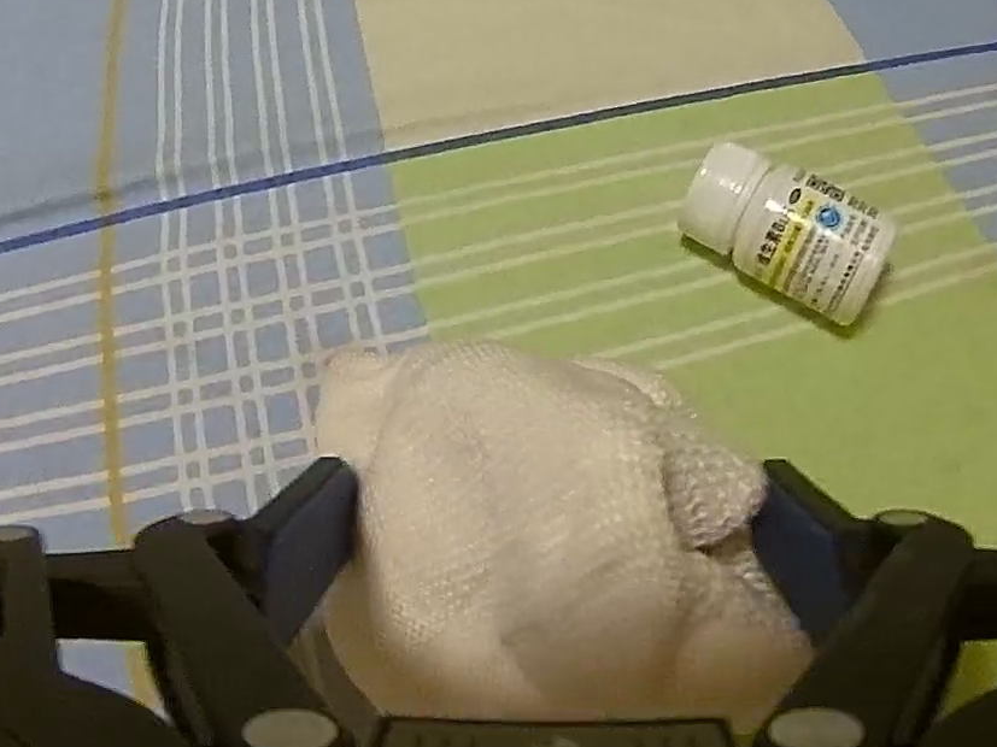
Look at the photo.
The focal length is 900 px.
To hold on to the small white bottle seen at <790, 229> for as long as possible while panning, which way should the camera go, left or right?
right
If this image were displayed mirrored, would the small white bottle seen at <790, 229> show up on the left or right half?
left
